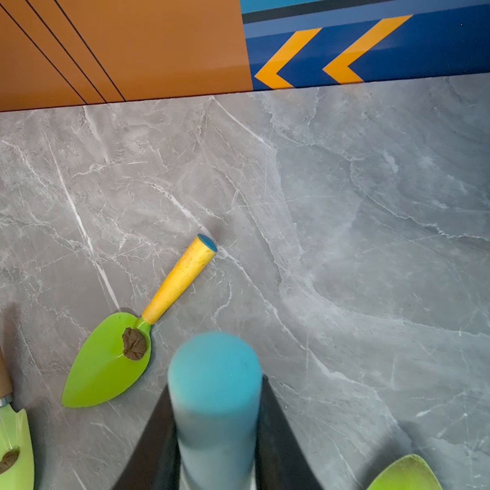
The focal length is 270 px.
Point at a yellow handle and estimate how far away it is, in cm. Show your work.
Pixel: (201, 250)
Endpoints: (146, 321), (210, 239)
Span in the image = √((210 − 146)² + (321 − 239)²) = 104 px
Real span ≈ 10.3 cm
Depth = focal length × real span ÷ span in the image = 270 × 10.3 ÷ 104 = 26.7 cm
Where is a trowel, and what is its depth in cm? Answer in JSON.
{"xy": [5, 439], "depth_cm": 29.4}
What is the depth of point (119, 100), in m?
0.43
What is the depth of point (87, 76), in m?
0.39
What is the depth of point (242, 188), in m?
0.32
